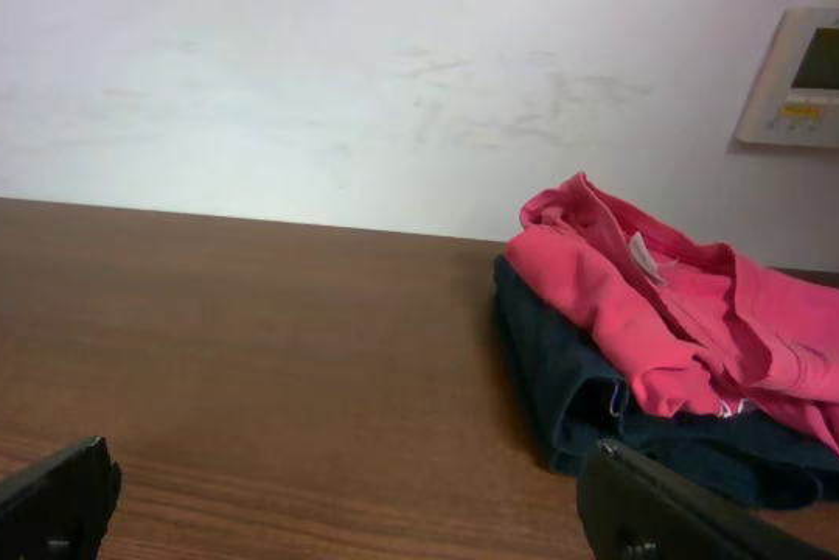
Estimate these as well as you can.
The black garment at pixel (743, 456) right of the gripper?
yes
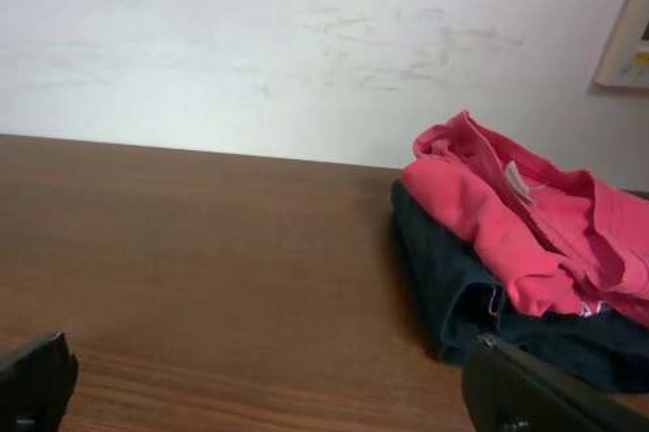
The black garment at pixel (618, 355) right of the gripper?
yes
